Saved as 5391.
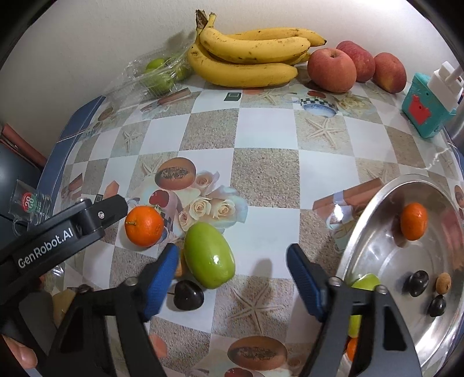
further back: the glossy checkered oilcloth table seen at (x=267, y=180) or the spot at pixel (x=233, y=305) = glossy checkered oilcloth table seen at (x=267, y=180)
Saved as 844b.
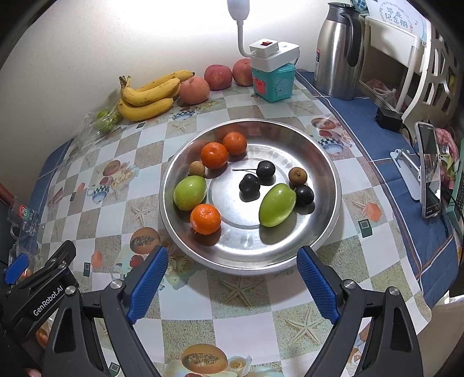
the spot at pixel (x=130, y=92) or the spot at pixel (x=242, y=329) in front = spot at pixel (x=242, y=329)
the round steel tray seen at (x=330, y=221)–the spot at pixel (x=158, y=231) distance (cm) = 22
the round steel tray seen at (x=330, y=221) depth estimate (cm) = 17
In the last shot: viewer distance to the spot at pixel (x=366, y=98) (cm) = 34
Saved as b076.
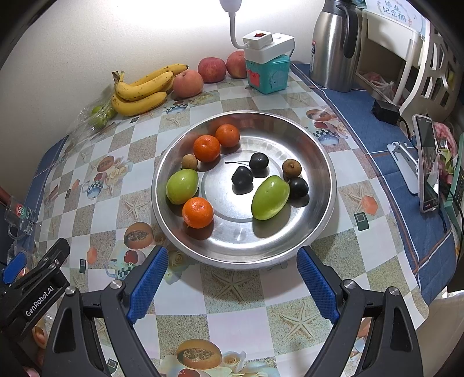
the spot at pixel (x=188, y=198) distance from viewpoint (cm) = 21
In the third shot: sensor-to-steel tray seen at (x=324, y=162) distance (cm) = 20
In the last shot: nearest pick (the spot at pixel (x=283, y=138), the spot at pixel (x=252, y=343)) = spot at pixel (x=252, y=343)
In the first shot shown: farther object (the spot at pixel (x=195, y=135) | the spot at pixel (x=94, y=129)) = spot at pixel (x=94, y=129)
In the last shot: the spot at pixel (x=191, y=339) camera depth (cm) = 15
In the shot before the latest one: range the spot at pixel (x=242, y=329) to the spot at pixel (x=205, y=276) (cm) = 8
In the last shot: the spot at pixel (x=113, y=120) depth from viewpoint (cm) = 38
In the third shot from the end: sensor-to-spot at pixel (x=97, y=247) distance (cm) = 18
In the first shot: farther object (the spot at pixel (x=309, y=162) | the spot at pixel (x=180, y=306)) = spot at pixel (x=309, y=162)
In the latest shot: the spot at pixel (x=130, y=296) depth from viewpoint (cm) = 6
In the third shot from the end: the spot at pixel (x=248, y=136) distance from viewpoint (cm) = 18
